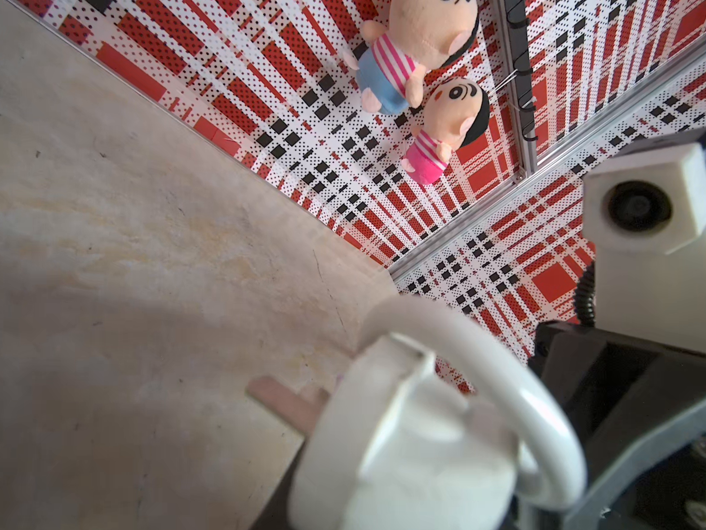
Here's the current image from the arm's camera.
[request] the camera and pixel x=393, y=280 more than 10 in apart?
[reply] Yes.
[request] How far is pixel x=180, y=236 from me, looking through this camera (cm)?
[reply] About 29.9 cm.
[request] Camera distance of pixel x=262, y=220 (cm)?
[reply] About 43.7 cm.
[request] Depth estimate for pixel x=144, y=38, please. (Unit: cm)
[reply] About 38.8 cm.
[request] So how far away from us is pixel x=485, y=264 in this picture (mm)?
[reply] About 781 mm.
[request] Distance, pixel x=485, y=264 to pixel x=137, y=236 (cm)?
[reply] About 74.1 cm.
